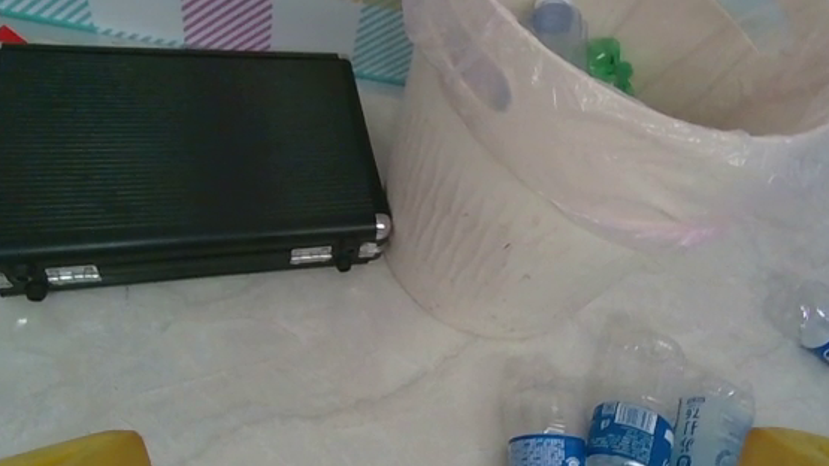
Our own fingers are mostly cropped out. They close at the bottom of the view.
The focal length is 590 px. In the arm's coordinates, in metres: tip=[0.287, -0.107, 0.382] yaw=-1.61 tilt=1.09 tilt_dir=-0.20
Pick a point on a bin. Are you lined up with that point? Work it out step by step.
Bin: at (490, 208)
Spot straight below the gripper: below the image
Gap right in the image ≈ 0.087 m
Gap up in the image ≈ 0.202 m
Image right, in the arm's axes = (cos(yaw), sin(yaw)) = (cos(-1.61), sin(-1.61)) = (-0.039, -0.999)
Image up, in the arm's axes = (-sin(yaw), cos(yaw)) = (0.999, -0.039)
Move = gap right * image right + gap up * image up = 0.087 * (-0.039, -0.999) + 0.202 * (0.999, -0.039) = (0.198, -0.095) m
Goal = tip + move = (0.287, -0.107) + (0.198, -0.095) = (0.485, -0.202) m
Distance to move = sqrt(0.198^2 + (-0.095)^2) = 0.220 m
Lined up (within 0.02 m)? 0.220 >= 0.02, so no
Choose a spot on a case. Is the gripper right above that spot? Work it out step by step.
Case: at (163, 165)
Spot straight below the gripper: below the image
Gap right in the image ≈ -0.133 m
Gap up in the image ≈ 0.281 m
Image right, in the arm's axes = (cos(yaw), sin(yaw)) = (cos(-1.61), sin(-1.61)) = (-0.039, -0.999)
Image up, in the arm's axes = (-sin(yaw), cos(yaw)) = (0.999, -0.039)
Move = gap right * image right + gap up * image up = -0.133 * (-0.039, -0.999) + 0.281 * (0.999, -0.039) = (0.286, 0.122) m
Goal = tip + move = (0.287, -0.107) + (0.286, 0.122) = (0.573, 0.015) m
Distance to move = sqrt(0.286^2 + 0.122^2) = 0.311 m
Lined up (within 0.02 m)? 0.311 >= 0.02, so no
